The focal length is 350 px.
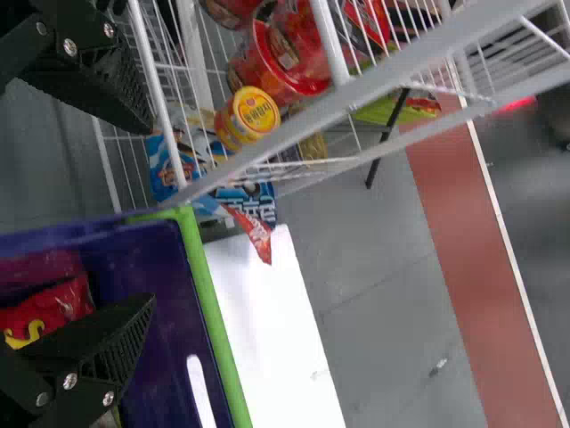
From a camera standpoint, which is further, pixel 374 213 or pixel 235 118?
pixel 374 213

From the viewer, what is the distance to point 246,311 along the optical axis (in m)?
0.657

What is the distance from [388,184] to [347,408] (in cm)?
83.0

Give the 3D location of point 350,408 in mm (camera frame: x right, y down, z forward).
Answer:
(180, 578, 1021)

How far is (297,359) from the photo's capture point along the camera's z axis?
706 millimetres

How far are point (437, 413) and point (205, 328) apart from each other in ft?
4.445

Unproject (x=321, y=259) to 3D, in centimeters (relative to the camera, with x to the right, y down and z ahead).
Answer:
(10.2, 14.9, 109.2)

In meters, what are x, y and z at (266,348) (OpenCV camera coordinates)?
(-0.042, 0.260, 0.668)

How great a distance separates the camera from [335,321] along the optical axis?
41.98 inches

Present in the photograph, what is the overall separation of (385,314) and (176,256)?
3.530 feet

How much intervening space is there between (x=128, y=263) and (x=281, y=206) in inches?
26.99

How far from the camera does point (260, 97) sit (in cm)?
47.6

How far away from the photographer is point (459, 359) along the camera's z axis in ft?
4.795

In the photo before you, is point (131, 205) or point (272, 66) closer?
point (272, 66)

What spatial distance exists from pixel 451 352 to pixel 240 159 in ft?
4.803

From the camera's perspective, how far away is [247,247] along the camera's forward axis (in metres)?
0.688

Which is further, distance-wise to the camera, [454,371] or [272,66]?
[454,371]

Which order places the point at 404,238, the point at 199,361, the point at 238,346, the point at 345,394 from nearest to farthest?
the point at 199,361, the point at 238,346, the point at 345,394, the point at 404,238

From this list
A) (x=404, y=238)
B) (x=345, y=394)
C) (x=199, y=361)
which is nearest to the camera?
(x=199, y=361)

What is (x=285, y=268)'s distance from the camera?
735 mm

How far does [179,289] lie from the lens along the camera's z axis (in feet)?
0.985

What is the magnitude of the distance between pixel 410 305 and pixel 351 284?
1.092 ft

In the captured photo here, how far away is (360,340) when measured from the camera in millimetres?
1116
